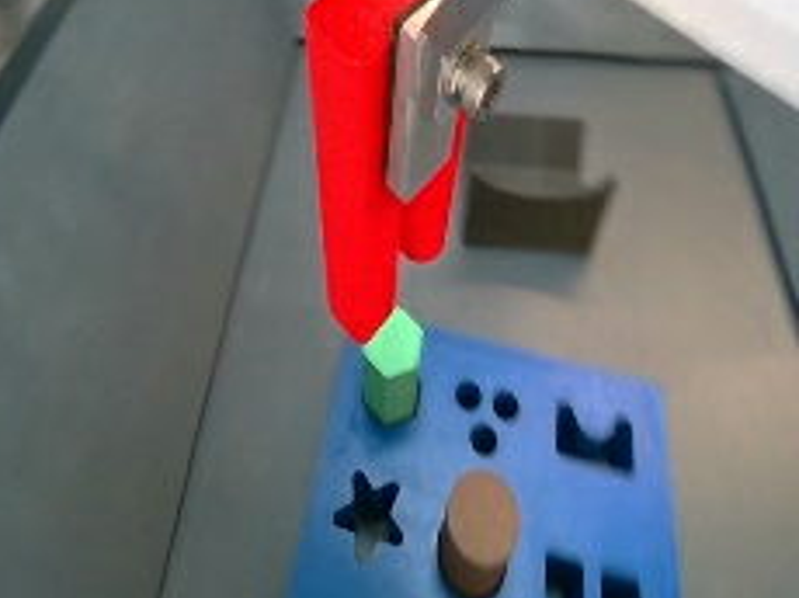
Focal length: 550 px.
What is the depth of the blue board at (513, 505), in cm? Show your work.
Physical span ≈ 23.3 cm
Opposite edges: (310, 505), (672, 505)
Span in the image = 672 - 310 = 362 px
Distance = focal length * physical span / span in the image = 550 * 23.3 / 362 = 35.4 cm
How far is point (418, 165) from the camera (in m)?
0.130
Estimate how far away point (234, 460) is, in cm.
42.9
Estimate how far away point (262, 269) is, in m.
0.519
